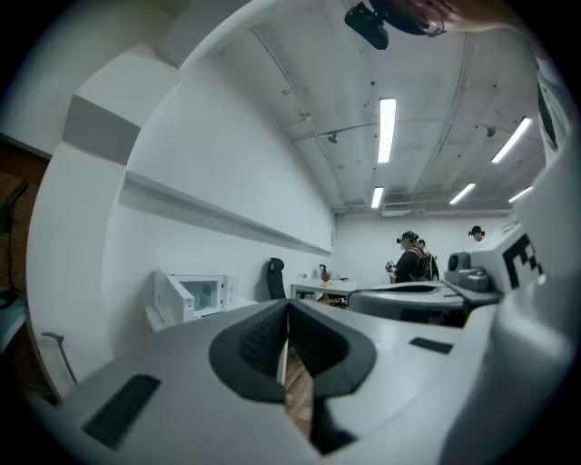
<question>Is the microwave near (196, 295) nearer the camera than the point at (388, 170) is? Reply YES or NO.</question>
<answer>YES.</answer>
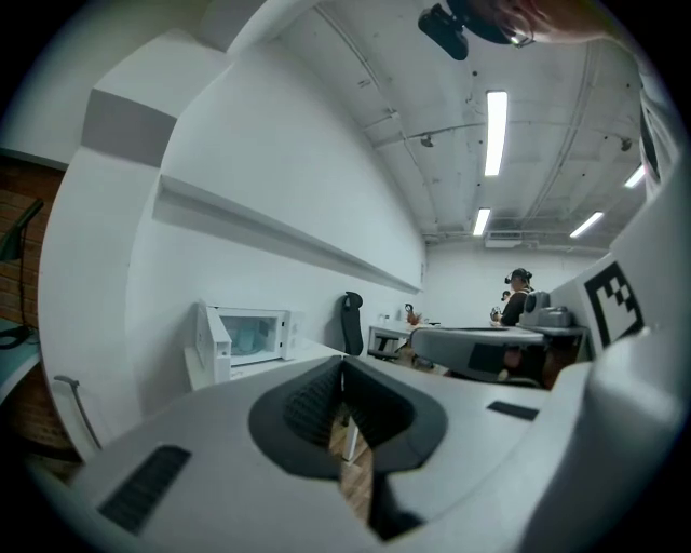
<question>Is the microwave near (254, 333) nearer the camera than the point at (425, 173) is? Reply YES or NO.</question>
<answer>YES.</answer>
